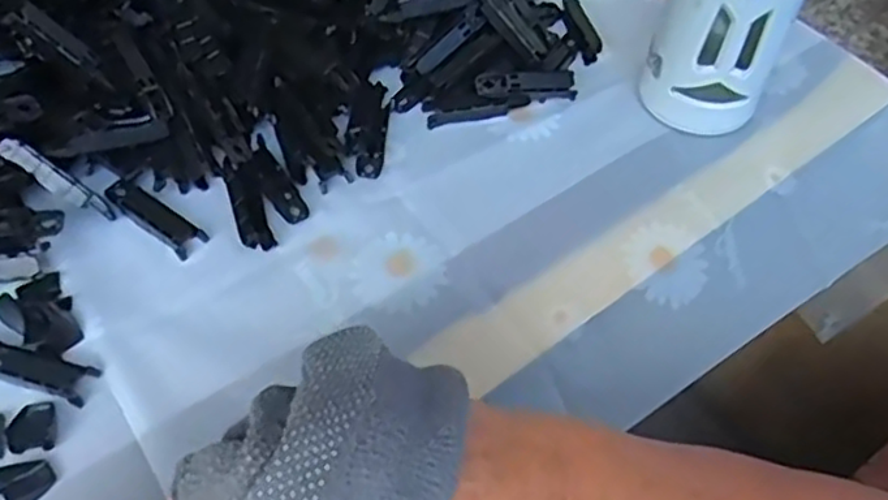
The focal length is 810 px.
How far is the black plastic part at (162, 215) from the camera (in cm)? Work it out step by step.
Opposite edges: (105, 189), (188, 254)
True span ≈ 5.6 cm
Span in pixels = √((188 - 105)² + (254 - 189)²) = 105 px
Distance from the camera = focal length × true span / span in pixels = 810 × 5.6 / 105 = 43.2 cm
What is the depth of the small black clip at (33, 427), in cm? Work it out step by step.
Opposite edges: (3, 432), (56, 432)
True span ≈ 2.4 cm
Span in pixels = 56 - 3 = 53 px
Distance from the camera = focal length × true span / span in pixels = 810 × 2.4 / 53 = 36.7 cm
